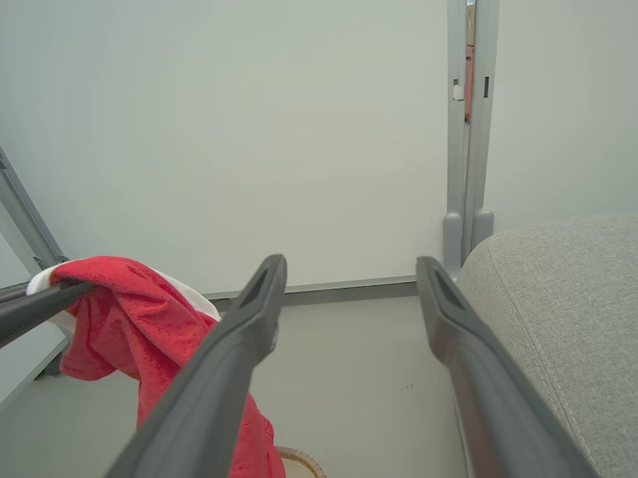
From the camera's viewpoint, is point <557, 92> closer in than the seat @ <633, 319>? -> no
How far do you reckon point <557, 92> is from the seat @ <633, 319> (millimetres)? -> approximately 496 millimetres
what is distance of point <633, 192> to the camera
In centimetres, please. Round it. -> approximately 62 centimetres
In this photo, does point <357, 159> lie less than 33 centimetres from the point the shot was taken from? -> no
